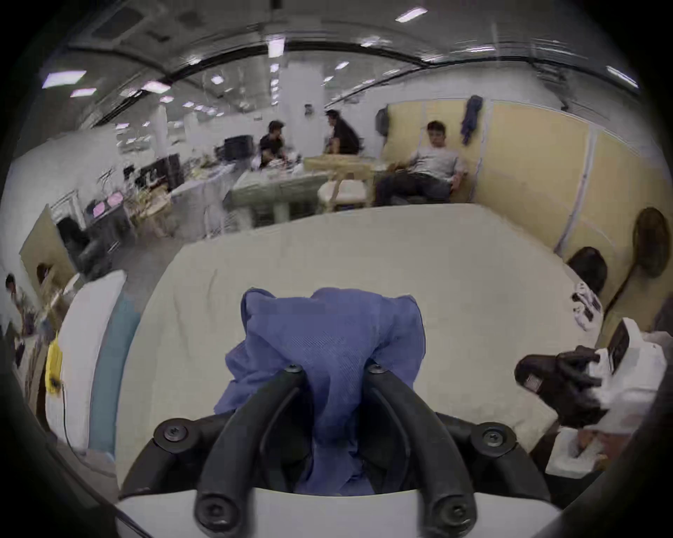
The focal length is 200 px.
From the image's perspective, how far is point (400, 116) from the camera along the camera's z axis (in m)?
2.243

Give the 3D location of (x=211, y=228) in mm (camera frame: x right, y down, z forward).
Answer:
(-1181, -392, 1611)

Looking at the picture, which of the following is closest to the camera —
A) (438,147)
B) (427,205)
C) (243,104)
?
(427,205)

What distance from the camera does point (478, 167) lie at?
1392 mm

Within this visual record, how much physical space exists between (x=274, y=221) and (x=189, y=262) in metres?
1.540

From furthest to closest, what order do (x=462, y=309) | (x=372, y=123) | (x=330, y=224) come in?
(x=372, y=123) → (x=330, y=224) → (x=462, y=309)

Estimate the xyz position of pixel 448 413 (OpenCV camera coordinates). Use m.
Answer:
(0.228, 0.295, 0.298)

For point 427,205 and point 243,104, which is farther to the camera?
point 243,104

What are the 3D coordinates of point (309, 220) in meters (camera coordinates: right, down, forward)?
(-0.135, -0.243, 0.962)

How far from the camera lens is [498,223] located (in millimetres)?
944

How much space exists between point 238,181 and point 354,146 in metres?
1.824

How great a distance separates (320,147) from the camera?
214.31 inches

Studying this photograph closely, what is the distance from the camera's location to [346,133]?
8.191ft

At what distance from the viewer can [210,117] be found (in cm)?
460.1

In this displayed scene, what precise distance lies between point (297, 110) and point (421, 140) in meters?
4.610

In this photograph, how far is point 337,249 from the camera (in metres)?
0.752

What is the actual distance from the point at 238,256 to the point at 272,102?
7.187 meters

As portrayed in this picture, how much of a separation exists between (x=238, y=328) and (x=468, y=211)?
135.9 cm

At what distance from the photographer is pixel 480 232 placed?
857 millimetres

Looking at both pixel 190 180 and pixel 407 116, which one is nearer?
pixel 190 180

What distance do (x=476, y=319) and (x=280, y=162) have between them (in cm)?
269.1

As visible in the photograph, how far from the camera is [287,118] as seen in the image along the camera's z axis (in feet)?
15.782

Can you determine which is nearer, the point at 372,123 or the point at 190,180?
the point at 190,180
